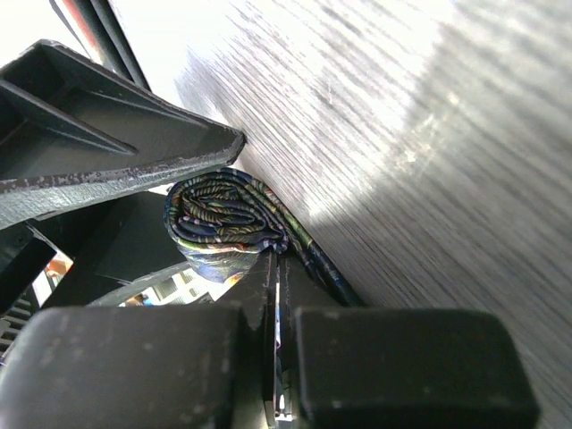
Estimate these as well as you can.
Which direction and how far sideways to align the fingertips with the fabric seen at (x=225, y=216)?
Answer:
Left 21 millimeters
